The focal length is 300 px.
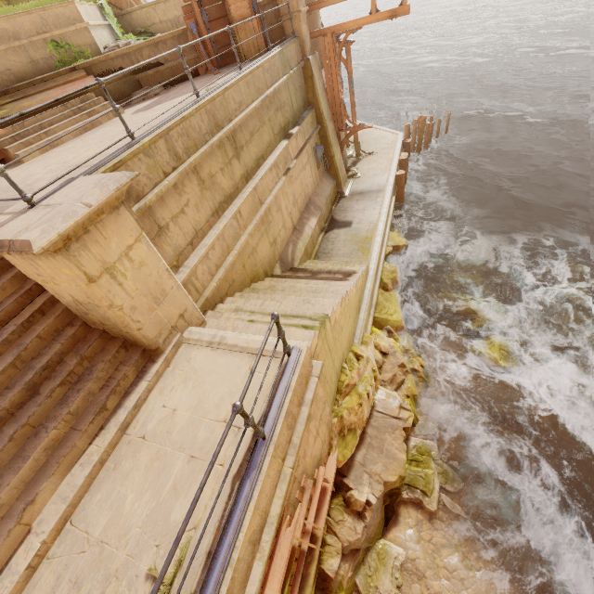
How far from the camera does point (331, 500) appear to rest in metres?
6.17

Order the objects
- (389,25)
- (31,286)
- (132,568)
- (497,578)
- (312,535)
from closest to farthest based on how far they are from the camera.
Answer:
1. (132,568)
2. (31,286)
3. (312,535)
4. (497,578)
5. (389,25)

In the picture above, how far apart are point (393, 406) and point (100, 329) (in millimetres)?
6640

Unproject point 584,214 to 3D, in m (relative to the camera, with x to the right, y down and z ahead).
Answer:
(12.38, -3.54, 12.80)

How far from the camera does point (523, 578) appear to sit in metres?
5.83

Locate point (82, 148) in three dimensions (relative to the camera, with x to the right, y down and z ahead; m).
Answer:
(-4.61, -3.19, 6.37)

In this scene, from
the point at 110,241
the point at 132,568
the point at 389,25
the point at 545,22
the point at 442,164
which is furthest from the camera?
the point at 389,25

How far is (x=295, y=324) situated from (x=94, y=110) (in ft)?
26.7

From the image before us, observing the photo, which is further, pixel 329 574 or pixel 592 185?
pixel 592 185

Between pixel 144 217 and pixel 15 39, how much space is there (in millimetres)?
8795

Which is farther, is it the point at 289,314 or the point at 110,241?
the point at 289,314

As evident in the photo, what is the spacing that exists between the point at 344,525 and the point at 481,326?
7.14 meters

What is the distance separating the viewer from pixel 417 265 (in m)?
13.1

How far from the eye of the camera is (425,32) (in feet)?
154

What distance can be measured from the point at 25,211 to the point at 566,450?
1139 cm

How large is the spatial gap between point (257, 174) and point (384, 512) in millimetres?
8865

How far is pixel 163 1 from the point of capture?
12.8 meters

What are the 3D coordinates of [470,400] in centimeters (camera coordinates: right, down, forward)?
(474, 284, 814)

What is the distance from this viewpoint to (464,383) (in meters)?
8.47

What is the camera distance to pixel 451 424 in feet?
25.5

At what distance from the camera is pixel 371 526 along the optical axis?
610 cm

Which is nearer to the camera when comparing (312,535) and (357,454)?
(312,535)

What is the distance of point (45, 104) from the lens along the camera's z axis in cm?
374
